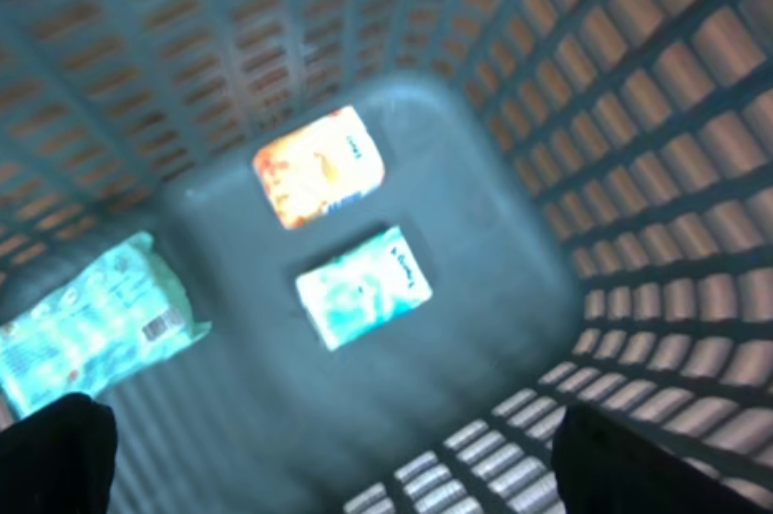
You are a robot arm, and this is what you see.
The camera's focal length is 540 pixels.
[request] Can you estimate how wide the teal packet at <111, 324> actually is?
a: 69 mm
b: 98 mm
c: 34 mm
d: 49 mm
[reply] a
